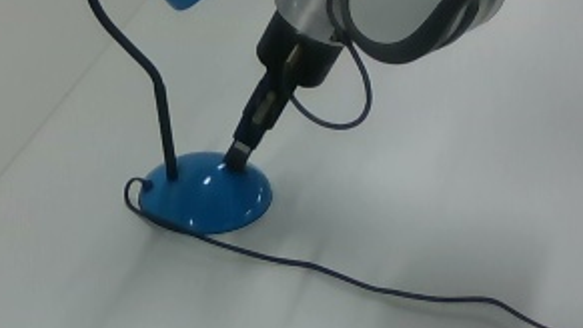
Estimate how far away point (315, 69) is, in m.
1.152
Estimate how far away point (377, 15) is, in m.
0.978
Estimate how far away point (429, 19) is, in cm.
96.6
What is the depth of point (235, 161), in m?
1.249
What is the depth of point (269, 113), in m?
1.186
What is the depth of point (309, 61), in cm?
114.4
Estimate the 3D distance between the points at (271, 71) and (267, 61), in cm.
1.0
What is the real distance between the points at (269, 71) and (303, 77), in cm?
3.3
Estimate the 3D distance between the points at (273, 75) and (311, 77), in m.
0.036
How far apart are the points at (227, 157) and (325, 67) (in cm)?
15.3
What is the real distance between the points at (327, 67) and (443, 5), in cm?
20.8
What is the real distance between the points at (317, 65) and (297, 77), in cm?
2.2
